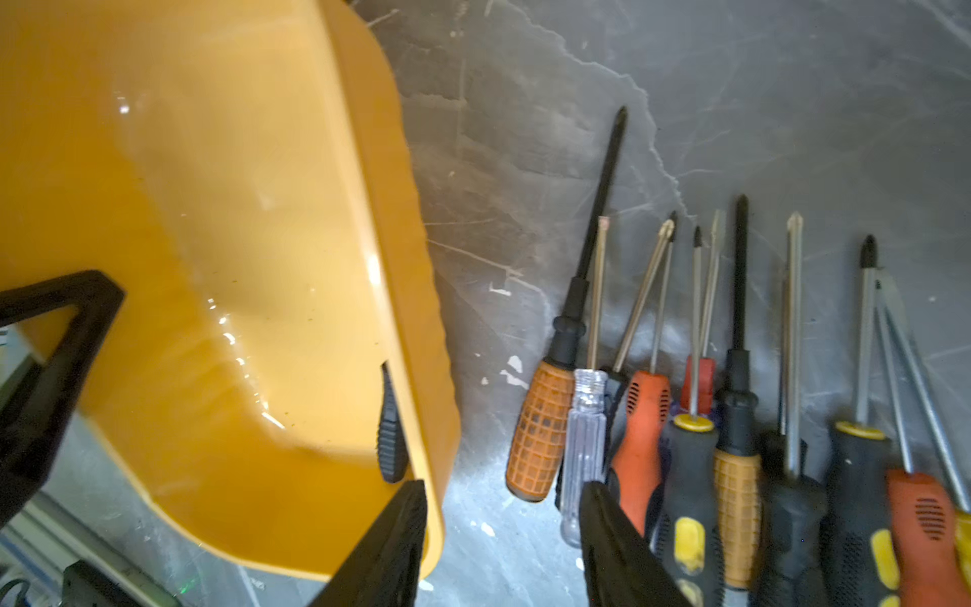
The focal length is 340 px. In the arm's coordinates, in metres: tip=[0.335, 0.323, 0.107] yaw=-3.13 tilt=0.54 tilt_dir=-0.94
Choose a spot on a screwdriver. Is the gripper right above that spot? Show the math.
Screwdriver: pixel (541, 426)
Where the gripper would land: (545, 412)
Offset right in the picture: about -0.002 m
Offset up in the picture: about -0.006 m
Picture right, in the arm's axes = (cos(yaw), sin(yaw)) = (cos(-3.13), sin(-3.13)) = (-1.000, -0.012)
Picture up, in the arm's axes = (-sin(yaw), cos(yaw)) = (0.012, -1.000)
Move = offset right * picture right + offset up * picture up = -0.002 * (-1.000, -0.012) + (-0.006) * (0.012, -1.000) = (0.002, 0.006) m
Target = tip + move = (0.335, 0.323) + (0.002, 0.006) = (0.337, 0.329) m
Distance to move = sqrt(0.002^2 + 0.006^2) = 0.006 m
Lined up (within 0.02 m)? 0.006 < 0.02, so yes
